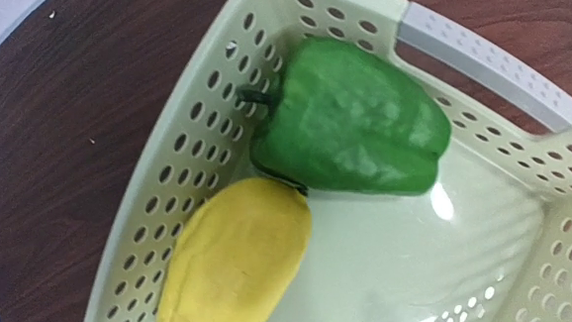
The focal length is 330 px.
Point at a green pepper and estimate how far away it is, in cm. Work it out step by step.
Position in the image: (347, 128)
Endpoints: (341, 190), (347, 43)
Size in the image = sqrt((347 - 341)^2 + (190 - 43)^2) = 147 px
True size ≈ 6.0 cm
Distance = focal length * true size / size in the image = 330 * 6.0 / 147 = 13.5 cm
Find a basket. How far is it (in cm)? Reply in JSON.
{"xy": [486, 53], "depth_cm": 10.4}
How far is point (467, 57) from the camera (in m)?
0.11
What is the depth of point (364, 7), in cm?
11.0
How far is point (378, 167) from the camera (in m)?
0.13
